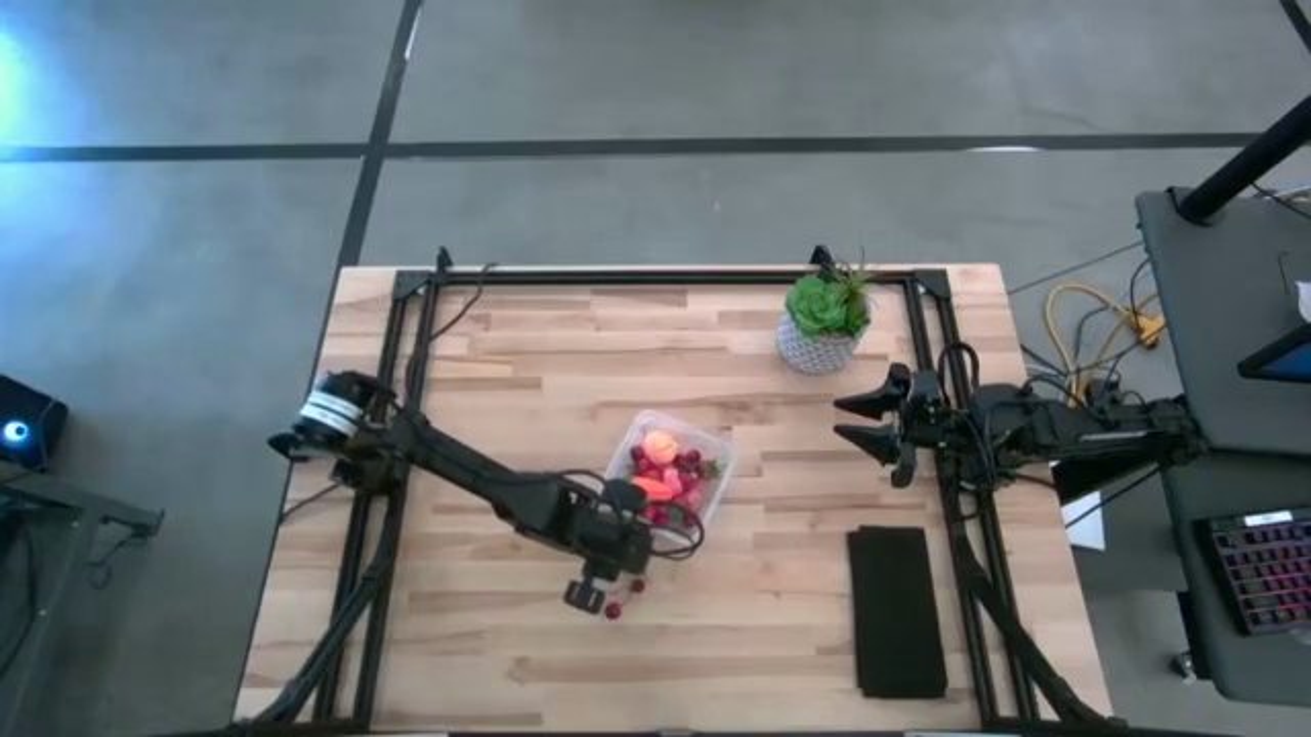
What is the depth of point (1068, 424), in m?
0.82
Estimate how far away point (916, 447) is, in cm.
79.7
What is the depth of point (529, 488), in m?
0.76
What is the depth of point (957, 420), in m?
0.83
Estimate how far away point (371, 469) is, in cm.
90.0
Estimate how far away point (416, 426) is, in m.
0.68
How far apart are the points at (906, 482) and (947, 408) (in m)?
0.10
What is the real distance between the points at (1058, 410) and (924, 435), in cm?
17.1
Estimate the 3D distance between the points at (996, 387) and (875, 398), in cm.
15.6
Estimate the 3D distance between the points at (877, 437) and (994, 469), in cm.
19.9
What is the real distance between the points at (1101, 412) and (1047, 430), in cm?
9.0
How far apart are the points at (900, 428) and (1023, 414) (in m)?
0.15
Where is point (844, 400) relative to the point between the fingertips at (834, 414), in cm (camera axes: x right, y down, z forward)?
1.7, -1.9, 1.0
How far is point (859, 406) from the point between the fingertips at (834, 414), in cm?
4.1
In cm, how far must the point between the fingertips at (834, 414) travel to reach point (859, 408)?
4.2
